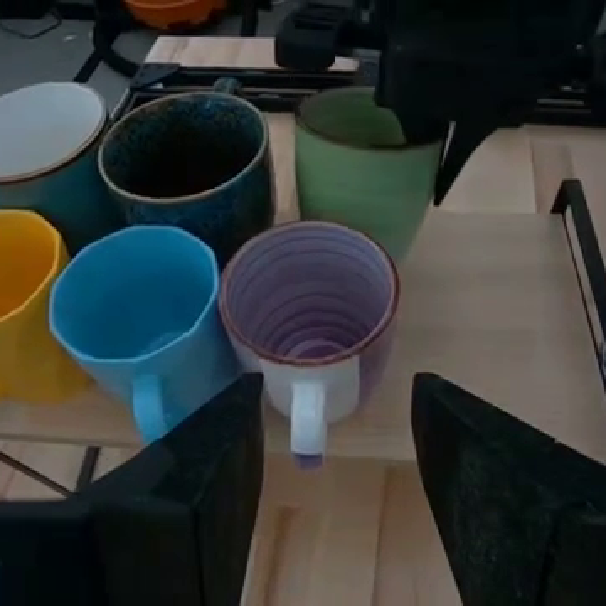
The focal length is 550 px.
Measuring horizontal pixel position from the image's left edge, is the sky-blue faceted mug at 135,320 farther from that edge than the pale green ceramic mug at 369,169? No
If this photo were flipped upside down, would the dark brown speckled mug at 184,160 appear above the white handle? No
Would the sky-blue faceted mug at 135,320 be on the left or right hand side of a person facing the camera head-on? Right
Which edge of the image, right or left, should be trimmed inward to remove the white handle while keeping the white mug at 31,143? Right
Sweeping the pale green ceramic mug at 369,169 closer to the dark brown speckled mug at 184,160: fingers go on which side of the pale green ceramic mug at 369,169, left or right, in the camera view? Right
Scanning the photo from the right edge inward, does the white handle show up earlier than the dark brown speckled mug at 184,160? Yes
